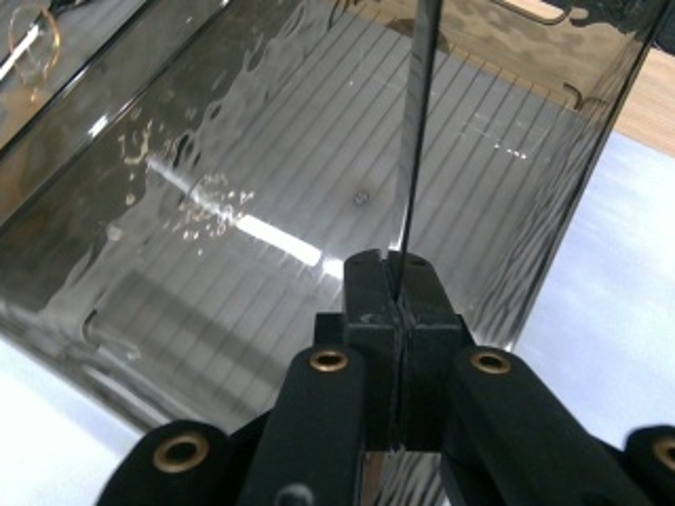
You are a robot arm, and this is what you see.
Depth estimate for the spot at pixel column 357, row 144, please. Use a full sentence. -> From the viewpoint of this photo, the spot at pixel column 357, row 144 is 24.5 cm away.
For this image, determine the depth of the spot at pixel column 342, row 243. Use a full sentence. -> Measured from the camera, the spot at pixel column 342, row 243 is 22.5 cm away.
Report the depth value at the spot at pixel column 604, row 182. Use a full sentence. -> The spot at pixel column 604, row 182 sits 24.4 cm from the camera.
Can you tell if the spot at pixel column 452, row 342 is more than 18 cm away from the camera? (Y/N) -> N
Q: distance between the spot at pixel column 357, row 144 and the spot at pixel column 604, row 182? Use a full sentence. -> The spot at pixel column 357, row 144 and the spot at pixel column 604, row 182 sit about 13.4 cm from each other.
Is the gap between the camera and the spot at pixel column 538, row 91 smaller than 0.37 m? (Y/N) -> Y
